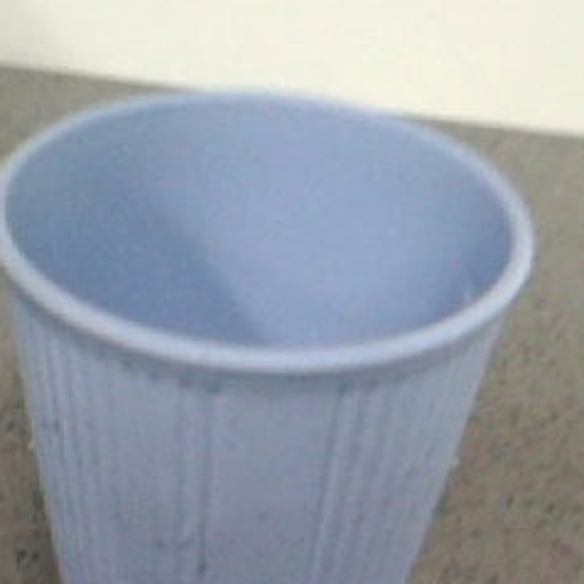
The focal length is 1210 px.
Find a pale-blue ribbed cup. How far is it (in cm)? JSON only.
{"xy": [251, 452], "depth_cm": 15.7}
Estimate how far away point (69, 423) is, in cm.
17.0
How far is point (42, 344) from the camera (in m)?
0.165
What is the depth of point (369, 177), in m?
0.211
